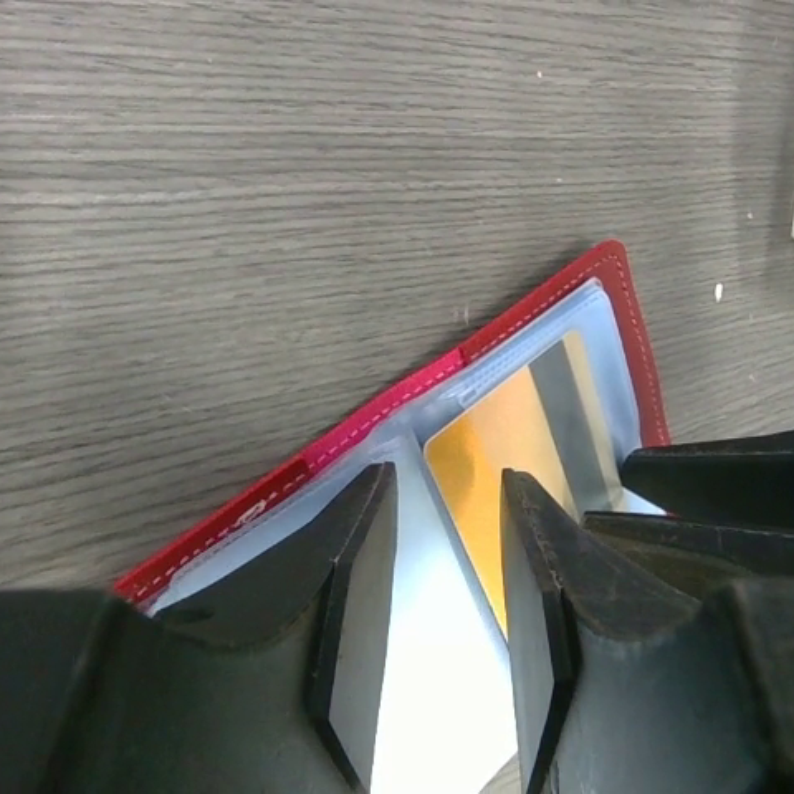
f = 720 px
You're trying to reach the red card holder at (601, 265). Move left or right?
Right.

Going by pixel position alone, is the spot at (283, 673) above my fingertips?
No.

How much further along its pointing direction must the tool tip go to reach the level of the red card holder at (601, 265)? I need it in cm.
6.8 cm.

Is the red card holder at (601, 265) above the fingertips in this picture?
Yes.

